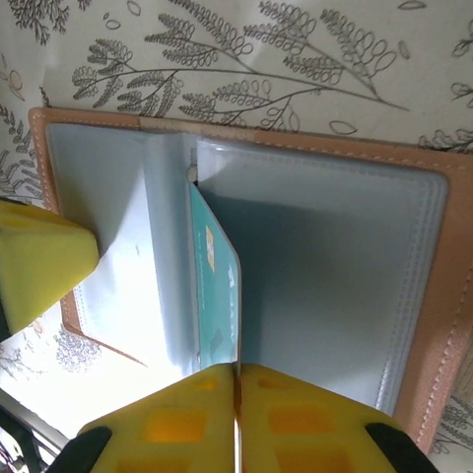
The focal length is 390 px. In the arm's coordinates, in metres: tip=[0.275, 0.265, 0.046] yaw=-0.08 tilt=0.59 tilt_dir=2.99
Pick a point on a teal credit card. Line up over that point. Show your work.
Teal credit card: pixel (215, 255)
Where the gripper would land: (288, 323)
Gap right in the picture: about -0.015 m
Gap up in the picture: about 0.025 m
Picture right, in the arm's axes = (cos(yaw), sin(yaw)) = (cos(-0.08), sin(-0.08)) = (0.997, -0.080)
Picture up, in the arm's axes = (-sin(yaw), cos(yaw)) = (0.080, 0.997)
Move = gap right * picture right + gap up * picture up = -0.015 * (0.997, -0.080) + 0.025 * (0.080, 0.997) = (-0.013, 0.026) m
New position = tip + move = (0.275, 0.265) + (-0.013, 0.026) = (0.262, 0.291) m
Length of the move = sqrt((-0.013)^2 + 0.026^2) = 0.029 m
Lined up before moving (within 0.02 m)? 0.029 >= 0.02, so no
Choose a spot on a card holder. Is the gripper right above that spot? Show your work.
Card holder: pixel (366, 241)
Where the gripper would land: (288, 323)
Gap right in the picture: about 0.019 m
Gap up in the picture: about 0.031 m
Picture right, in the arm's axes = (cos(yaw), sin(yaw)) = (cos(-0.08), sin(-0.08)) = (0.997, -0.080)
Picture up, in the arm's axes = (-sin(yaw), cos(yaw)) = (0.080, 0.997)
Move = gap right * picture right + gap up * picture up = 0.019 * (0.997, -0.080) + 0.031 * (0.080, 0.997) = (0.021, 0.029) m
New position = tip + move = (0.275, 0.265) + (0.021, 0.029) = (0.296, 0.294) m
Length of the move = sqrt(0.021^2 + 0.029^2) = 0.036 m
Lined up (within 0.02 m)? 0.036 >= 0.02, so no
